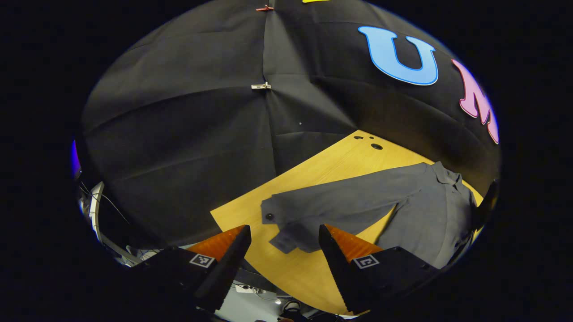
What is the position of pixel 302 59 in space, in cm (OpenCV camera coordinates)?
(8.0, -58.4, 52.1)

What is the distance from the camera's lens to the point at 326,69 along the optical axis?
20.04 inches

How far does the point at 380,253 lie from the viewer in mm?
64

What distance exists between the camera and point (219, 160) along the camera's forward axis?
622mm

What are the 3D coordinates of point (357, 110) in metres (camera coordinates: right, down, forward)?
(0.334, -0.290, 0.572)

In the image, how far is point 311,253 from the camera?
7.57 inches

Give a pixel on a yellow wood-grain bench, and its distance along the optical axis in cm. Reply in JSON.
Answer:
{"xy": [340, 161], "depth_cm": 44.4}

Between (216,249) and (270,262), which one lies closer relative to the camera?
(216,249)

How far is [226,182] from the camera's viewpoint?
694mm

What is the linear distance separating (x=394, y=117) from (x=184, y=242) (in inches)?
58.62

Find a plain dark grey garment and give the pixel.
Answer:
[416, 210]

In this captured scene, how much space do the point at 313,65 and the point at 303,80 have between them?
10.9cm

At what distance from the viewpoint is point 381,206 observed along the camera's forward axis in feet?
0.855

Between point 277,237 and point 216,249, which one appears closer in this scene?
point 216,249

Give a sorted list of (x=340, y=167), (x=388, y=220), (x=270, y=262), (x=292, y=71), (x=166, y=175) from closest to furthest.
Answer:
(x=270, y=262) → (x=388, y=220) → (x=340, y=167) → (x=166, y=175) → (x=292, y=71)

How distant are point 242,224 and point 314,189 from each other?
7.08 inches

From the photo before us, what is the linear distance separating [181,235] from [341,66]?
1388mm

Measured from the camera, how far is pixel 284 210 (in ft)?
0.832

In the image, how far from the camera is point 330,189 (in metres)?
0.317
